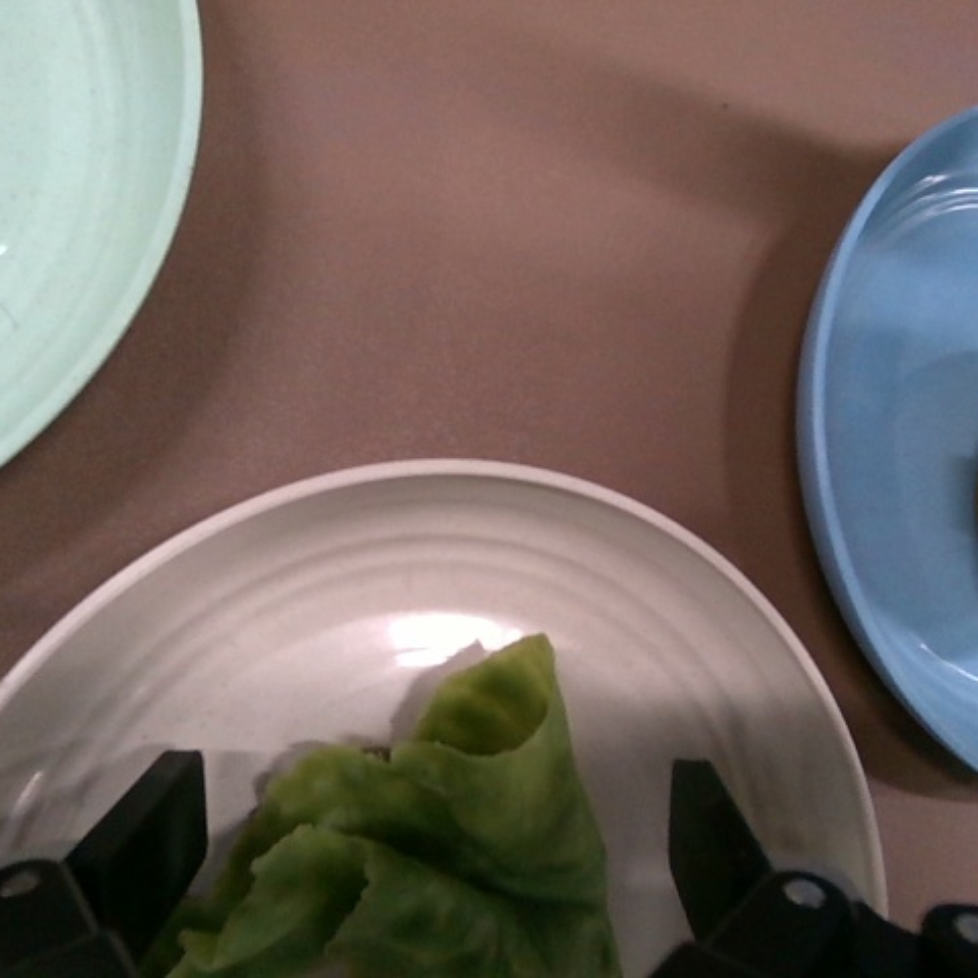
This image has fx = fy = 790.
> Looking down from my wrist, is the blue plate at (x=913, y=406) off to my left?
No.
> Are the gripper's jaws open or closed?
The gripper's jaws are open.
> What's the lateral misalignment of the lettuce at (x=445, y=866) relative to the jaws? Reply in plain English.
I'd say 2 mm right.
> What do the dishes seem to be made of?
Smooth, glossy plastic or ceramic
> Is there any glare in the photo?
Yes, there is a bright reflection of light on the beige plate.
